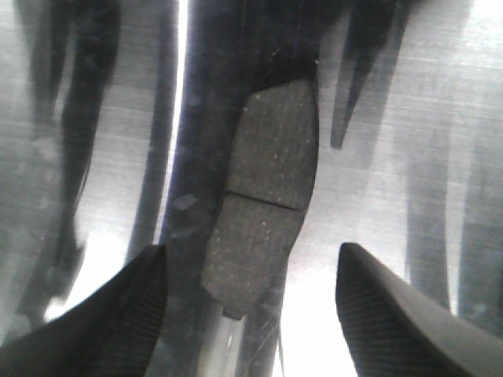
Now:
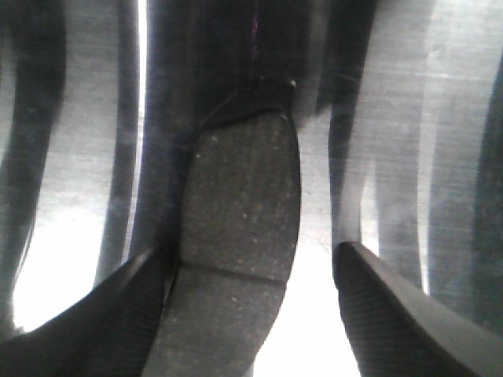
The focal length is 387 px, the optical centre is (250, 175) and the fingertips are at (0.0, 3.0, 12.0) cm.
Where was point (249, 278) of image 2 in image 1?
[276, 207]
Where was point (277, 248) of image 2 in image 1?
[298, 183]
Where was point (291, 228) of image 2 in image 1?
[310, 167]
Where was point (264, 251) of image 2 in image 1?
[288, 185]
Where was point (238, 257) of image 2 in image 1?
[269, 189]
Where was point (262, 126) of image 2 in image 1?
[292, 88]
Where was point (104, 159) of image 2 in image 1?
[152, 113]
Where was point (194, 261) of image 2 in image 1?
[236, 191]
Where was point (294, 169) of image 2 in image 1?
[313, 121]
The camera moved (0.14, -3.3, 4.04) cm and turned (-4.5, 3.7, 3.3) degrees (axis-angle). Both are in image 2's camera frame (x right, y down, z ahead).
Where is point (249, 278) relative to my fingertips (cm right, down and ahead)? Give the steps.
Same point in image 1: (276, 207)
Lens distortion: small
Without the rotation = (276, 207) rotated by (4.5, -3.7, -3.3) degrees = (252, 176)
Disparity in y = 176 - 278 = -102 px
Pixels from centre = 176 - 175 = 1 px
Depth = (focal length * move down - pixels from centre * move ahead) / disparity = (387 * (-3.3) - 1 * 4.04) / (-102) = (-1277.1 - 4.04) / (-102) = -1281.14 / (-102) = 12.6 cm
Right of the camera = (x - centre x) * depth / focal length = (249 - 250) * 12.6 / 387 = 0.0 cm
Down from the camera = (y - centre y) * depth / focal length = (278 - 175) * 12.6 / 387 = 3.4 cm
From the fingertips = (right, down, depth) - fingertips = (0.0, 3.4, 12.6) - (0.0, 3.0, 12.0) = (0.0, 0.4, 0.6) cm
Is that point where the fingertips would close? yes
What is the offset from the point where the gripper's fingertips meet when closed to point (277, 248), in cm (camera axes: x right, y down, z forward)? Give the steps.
Same point in image 1: (298, 183)
Lens distortion: small
Without the rotation = (298, 183) rotated by (4.5, -3.7, -3.3) degrees = (272, 151)
Disparity in y = 151 - 248 = -97 px
Pixels from centre = 151 - 175 = -24 px
Depth = (focal length * move down - pixels from centre * move ahead) / disparity = (387 * (-3.3) - (-24) * 4.04) / (-97) = (-1277.1 - (-96.96)) / (-97) = -1180.14 / (-97) = 12.2 cm
Right of the camera = (x - centre x) * depth / focal length = (277 - 250) * 12.2 / 387 = 0.9 cm
Down from the camera = (y - centre y) * depth / focal length = (248 - 175) * 12.2 / 387 = 2.3 cm
From the fingertips = (right, down, depth) - fingertips = (0.9, 2.3, 12.2) - (0.0, 3.0, 12.0) = (0.9, -0.7, 0.2) cm
Is that point where the fingertips would close? yes
